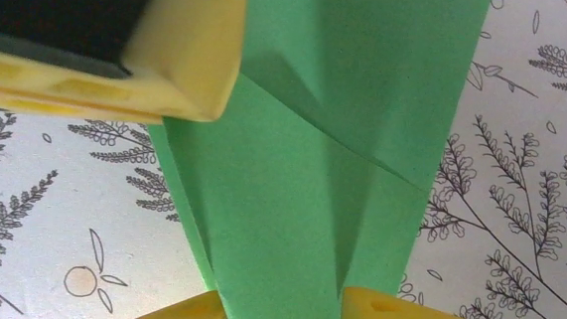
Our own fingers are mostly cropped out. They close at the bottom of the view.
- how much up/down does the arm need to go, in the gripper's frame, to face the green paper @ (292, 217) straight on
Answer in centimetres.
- Up 2 cm.
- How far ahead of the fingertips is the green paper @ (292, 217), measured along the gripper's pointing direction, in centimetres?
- 1 cm.
